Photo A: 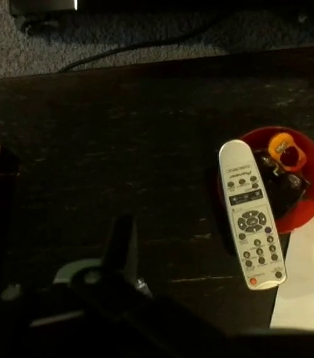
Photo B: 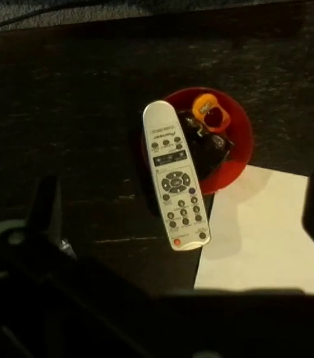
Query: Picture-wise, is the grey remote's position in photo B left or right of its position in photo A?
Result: left
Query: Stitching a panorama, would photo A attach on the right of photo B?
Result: no
